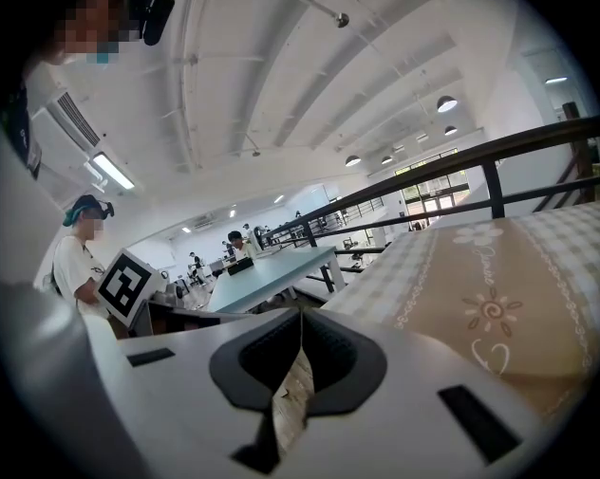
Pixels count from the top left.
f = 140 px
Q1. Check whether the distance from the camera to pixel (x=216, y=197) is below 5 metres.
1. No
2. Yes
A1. 2.

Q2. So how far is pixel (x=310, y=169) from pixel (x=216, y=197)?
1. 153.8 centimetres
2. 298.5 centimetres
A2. 2.

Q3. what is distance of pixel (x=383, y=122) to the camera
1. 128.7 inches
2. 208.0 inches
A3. 1.

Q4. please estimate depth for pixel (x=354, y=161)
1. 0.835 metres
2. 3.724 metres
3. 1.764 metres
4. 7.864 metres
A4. 2.

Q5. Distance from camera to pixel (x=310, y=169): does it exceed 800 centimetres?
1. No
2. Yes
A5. 1.

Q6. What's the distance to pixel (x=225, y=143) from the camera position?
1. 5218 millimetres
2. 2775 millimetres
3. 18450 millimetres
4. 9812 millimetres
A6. 2.

